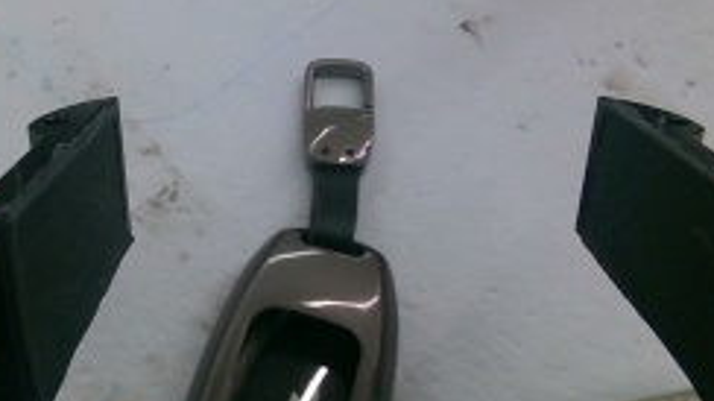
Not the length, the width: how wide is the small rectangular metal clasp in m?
0.020 metres
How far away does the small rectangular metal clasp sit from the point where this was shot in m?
0.184 metres
